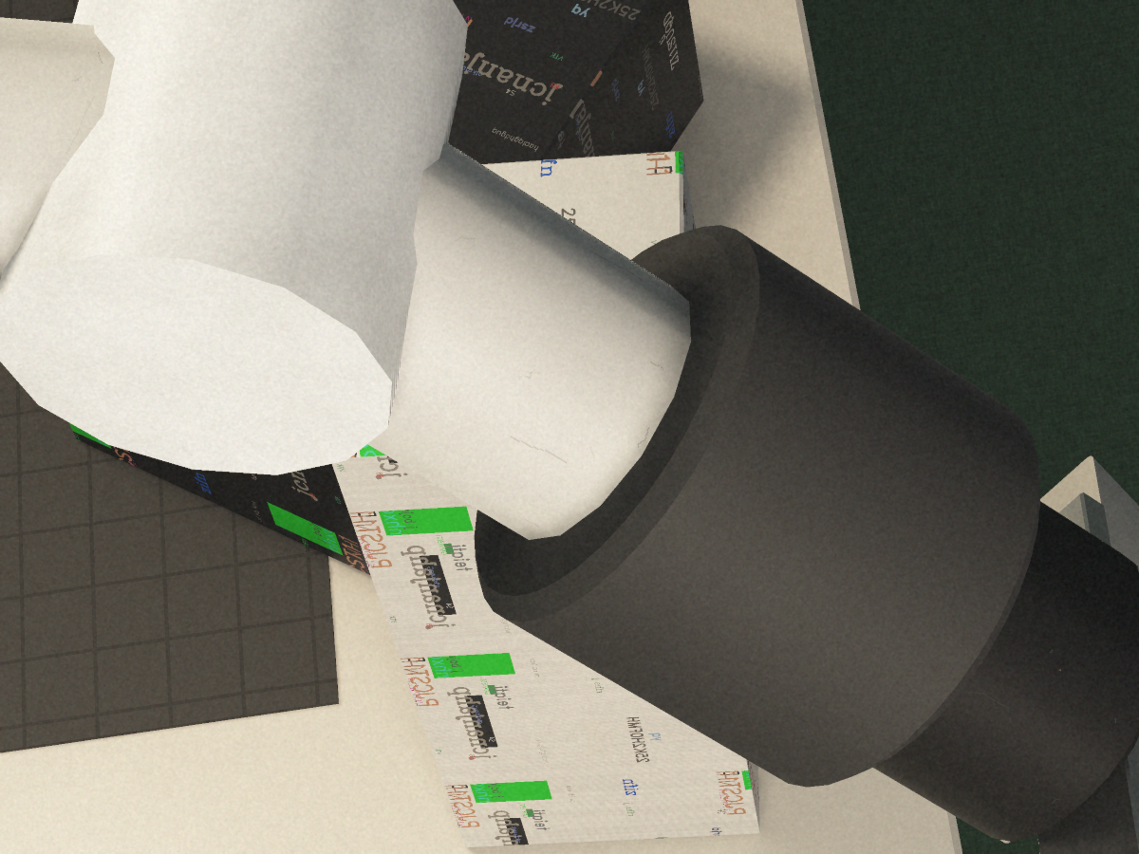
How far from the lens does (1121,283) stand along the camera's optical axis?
2.06m

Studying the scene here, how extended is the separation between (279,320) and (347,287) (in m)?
0.01

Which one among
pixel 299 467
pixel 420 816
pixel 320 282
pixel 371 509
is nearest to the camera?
pixel 320 282

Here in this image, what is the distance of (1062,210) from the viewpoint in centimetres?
209.0

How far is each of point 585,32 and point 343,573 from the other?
0.16m

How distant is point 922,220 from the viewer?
209.8 centimetres

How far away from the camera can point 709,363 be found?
1.811ft

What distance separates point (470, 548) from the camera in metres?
0.78

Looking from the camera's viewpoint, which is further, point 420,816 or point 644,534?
point 420,816

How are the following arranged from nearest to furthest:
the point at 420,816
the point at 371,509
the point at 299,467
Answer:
the point at 299,467 < the point at 371,509 < the point at 420,816

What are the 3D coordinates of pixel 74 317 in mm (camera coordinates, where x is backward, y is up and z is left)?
(-526, 16, 72)

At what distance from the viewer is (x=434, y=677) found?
831mm

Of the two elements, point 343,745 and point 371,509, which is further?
point 343,745

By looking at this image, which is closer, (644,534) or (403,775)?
(644,534)

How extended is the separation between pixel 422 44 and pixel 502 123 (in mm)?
400

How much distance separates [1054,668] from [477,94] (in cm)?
40.1

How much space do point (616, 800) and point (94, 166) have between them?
15.53 inches

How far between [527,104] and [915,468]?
399mm

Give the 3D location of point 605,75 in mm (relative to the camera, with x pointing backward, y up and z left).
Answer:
(-951, 92, -9)

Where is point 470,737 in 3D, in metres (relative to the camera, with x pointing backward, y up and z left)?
(-0.857, -0.073, 0.023)

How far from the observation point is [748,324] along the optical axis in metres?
0.55

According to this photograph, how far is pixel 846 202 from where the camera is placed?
6.927 feet

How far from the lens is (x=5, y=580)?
967 mm
